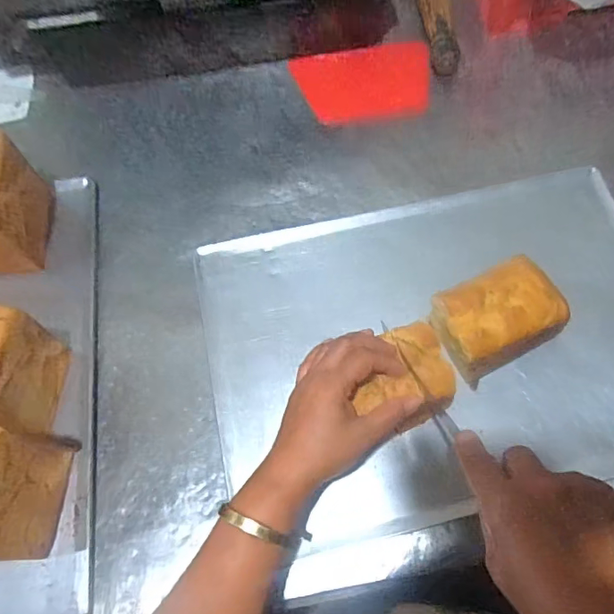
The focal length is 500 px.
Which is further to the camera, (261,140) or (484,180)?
(261,140)

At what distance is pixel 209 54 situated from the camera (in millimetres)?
665

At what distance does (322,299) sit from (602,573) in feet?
1.17

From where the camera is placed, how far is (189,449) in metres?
0.47

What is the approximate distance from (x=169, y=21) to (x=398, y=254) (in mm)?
365

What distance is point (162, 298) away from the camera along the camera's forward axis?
556 millimetres

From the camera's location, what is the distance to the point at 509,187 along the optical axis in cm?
55.5

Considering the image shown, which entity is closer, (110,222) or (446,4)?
(110,222)

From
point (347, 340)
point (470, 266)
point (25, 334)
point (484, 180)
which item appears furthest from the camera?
point (484, 180)

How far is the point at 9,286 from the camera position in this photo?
54.1 cm

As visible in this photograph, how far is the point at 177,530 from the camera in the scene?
43.6 centimetres

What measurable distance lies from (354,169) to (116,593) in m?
0.49

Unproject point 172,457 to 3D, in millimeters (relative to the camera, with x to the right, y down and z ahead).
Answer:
(-124, 142, 472)

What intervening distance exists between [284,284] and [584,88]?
457mm

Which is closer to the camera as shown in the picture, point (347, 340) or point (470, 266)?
point (347, 340)

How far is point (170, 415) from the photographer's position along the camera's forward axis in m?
0.49

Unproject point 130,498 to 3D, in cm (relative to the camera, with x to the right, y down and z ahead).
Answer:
(-15.8, 17.4, 45.5)

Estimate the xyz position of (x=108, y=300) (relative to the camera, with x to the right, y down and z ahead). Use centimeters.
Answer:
(-20.0, -0.2, 54.9)

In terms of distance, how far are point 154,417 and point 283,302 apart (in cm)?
16.9

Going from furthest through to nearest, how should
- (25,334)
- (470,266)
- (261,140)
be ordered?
(261,140) → (470,266) → (25,334)

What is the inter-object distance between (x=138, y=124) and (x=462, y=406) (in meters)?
0.50

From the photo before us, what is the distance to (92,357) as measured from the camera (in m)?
0.52

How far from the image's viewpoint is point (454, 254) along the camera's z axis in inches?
20.35
